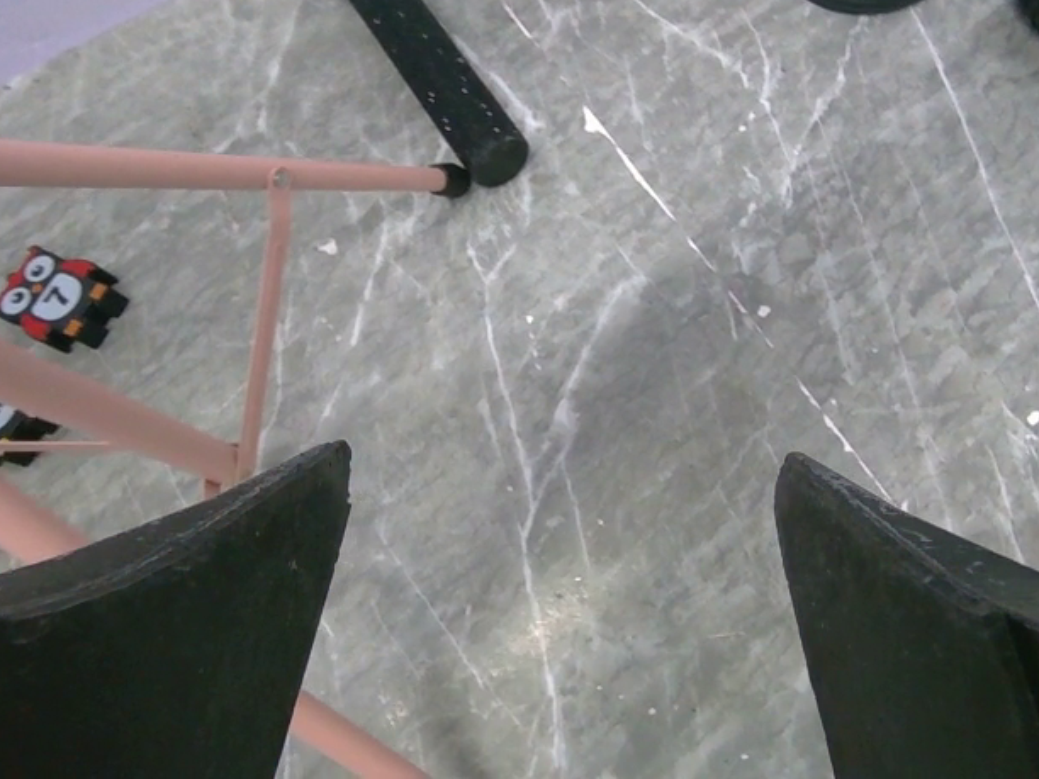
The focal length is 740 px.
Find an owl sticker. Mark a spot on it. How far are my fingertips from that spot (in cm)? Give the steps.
Where the fingertips would meet: pixel (560, 462), depth ~ 14.9 cm
Owl sticker: pixel (60, 299), depth ~ 42.9 cm
Forward = object depth - fingertip depth = 42.9 - 14.9 = 28.0 cm
Right of the fingertips ~ -30.8 cm
Down from the fingertips ~ -6.3 cm
Total distance = sqrt(forward**2 + right**2 + down**2) = sqrt(28.0**2 + (-30.8)**2 + (-6.3)**2) = 42.1 cm
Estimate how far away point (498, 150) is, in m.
0.418
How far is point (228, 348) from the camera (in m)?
0.426
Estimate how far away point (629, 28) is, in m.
0.478
